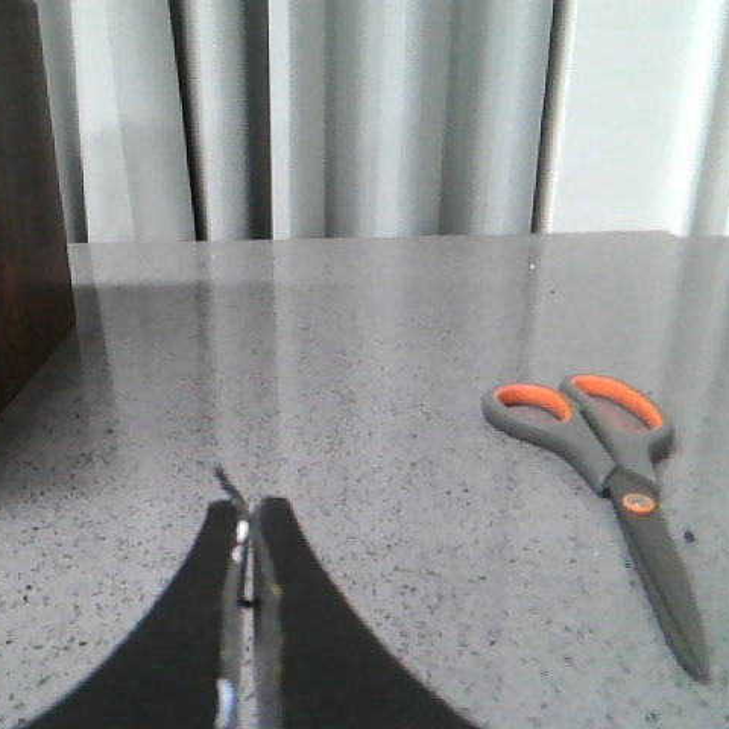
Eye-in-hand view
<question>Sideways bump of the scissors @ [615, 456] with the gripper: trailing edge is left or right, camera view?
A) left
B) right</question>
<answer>A</answer>
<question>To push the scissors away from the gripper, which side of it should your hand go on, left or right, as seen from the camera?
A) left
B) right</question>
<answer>A</answer>
